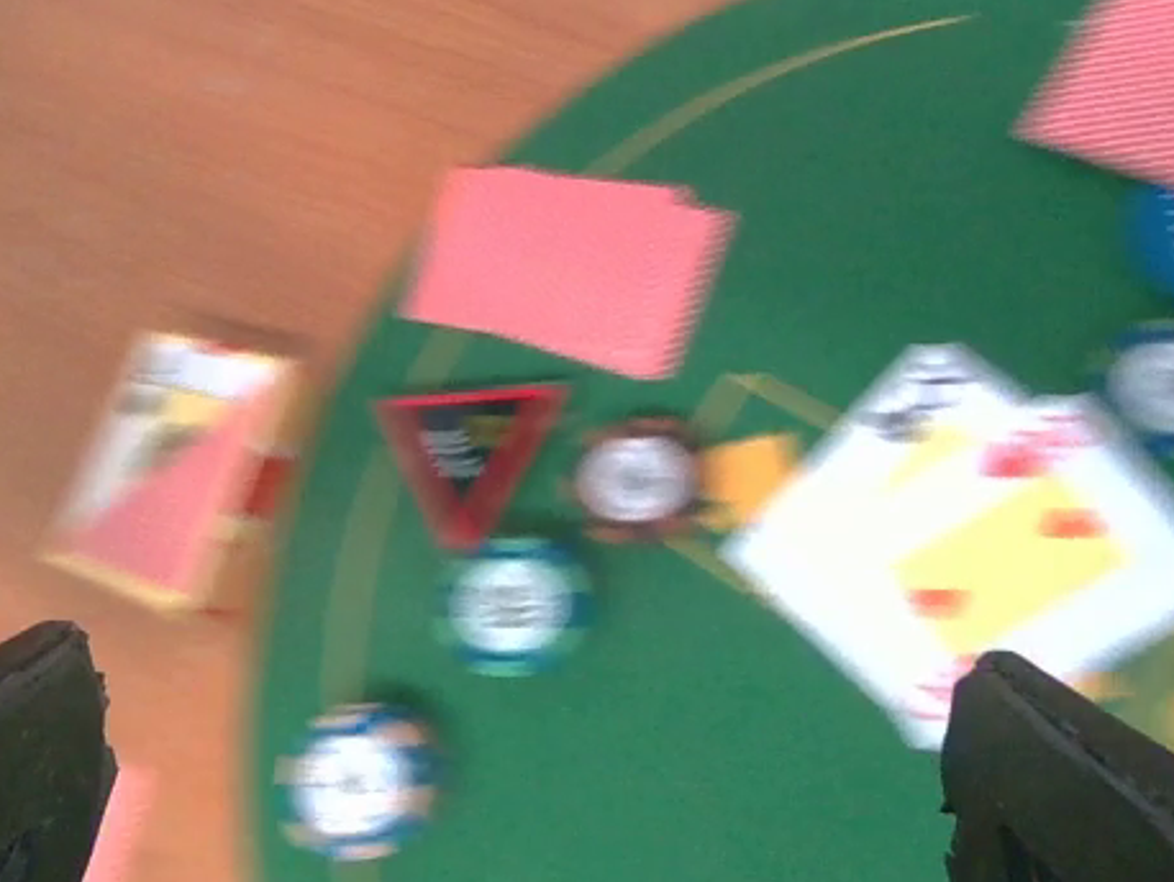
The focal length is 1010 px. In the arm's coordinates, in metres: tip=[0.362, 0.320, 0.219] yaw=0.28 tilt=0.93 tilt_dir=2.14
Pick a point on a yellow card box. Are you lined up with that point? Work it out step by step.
Yellow card box: pixel (193, 434)
Going straight down, the gripper lands at: (803, 765)
Error right in the picture ~ -0.195 m
Error up in the picture ~ 0.106 m
Picture right, in the arm's axes = (cos(yaw), sin(yaw)) = (cos(0.28), sin(0.28)) = (0.961, 0.276)
Picture up, in the arm's axes = (-sin(yaw), cos(yaw)) = (-0.276, 0.961)
Move = error right * picture right + error up * picture up = -0.195 * (0.961, 0.276) + 0.106 * (-0.276, 0.961) = (-0.217, 0.048) m
Goal = tip + move = (0.362, 0.320) + (-0.217, 0.048) = (0.145, 0.368) m
Length of the move = sqrt((-0.217)**2 + 0.048**2) = 0.222 m
Lined up (within 0.02 m)? 0.222 >= 0.02, so no
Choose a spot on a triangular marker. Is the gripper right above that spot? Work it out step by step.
Triangular marker: pixel (465, 444)
Going straight down, the gripper lands at: (803, 765)
Error right in the picture ~ -0.096 m
Error up in the picture ~ 0.096 m
Picture right, in the arm's axes = (cos(yaw), sin(yaw)) = (cos(0.28), sin(0.28)) = (0.961, 0.276)
Picture up, in the arm's axes = (-sin(yaw), cos(yaw)) = (-0.276, 0.961)
Move = error right * picture right + error up * picture up = -0.096 * (0.961, 0.276) + 0.096 * (-0.276, 0.961) = (-0.119, 0.066) m
Goal = tip + move = (0.362, 0.320) + (-0.119, 0.066) = (0.243, 0.386) m
Length of the move = sqrt((-0.119)**2 + 0.066**2) = 0.136 m
Lined up (within 0.02 m)? 0.136 >= 0.02, so no
